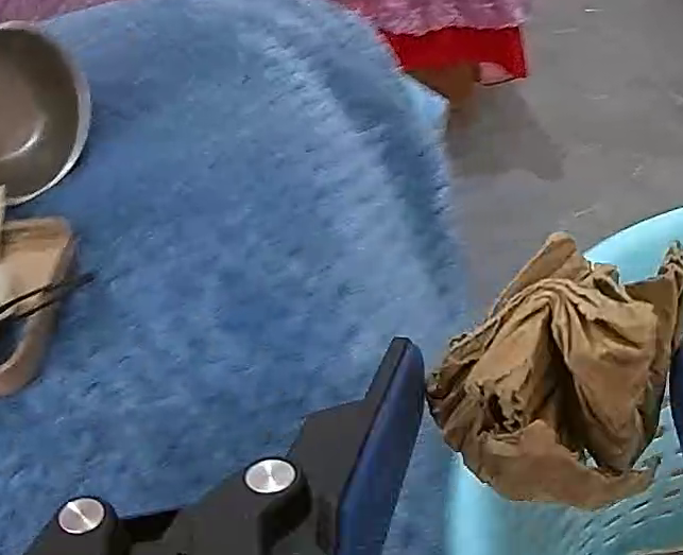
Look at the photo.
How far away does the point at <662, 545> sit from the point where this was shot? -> It's roughly 13.0 inches from the lens.
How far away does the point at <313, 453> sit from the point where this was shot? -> It's roughly 3.6 inches from the lens.
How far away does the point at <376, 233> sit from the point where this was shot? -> It's roughly 11.2 inches from the lens.
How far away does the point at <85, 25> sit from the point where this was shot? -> It's roughly 15.9 inches from the lens.
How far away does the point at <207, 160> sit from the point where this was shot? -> It's roughly 10.8 inches from the lens.
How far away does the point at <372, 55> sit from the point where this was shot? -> It's roughly 17.1 inches from the lens.
